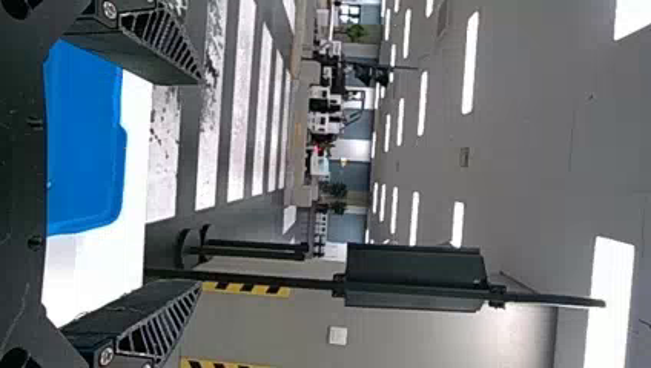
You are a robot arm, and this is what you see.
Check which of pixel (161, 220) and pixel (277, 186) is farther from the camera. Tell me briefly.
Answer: The more distant is pixel (277, 186).
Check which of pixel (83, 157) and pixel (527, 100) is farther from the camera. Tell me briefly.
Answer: The more distant is pixel (527, 100).
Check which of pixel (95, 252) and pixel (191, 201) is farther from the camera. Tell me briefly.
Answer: The more distant is pixel (191, 201).
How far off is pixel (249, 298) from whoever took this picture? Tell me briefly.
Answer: Roughly 2.4 meters from the viewpoint.
